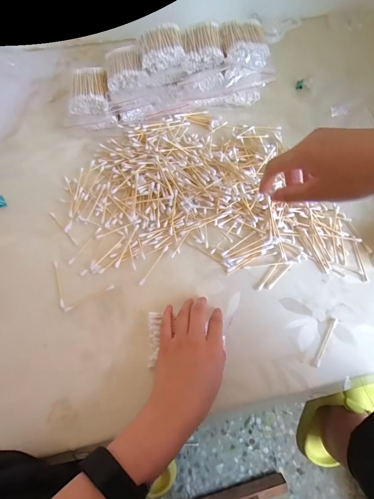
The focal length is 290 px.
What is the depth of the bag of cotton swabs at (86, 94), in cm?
47.9
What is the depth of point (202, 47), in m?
0.423
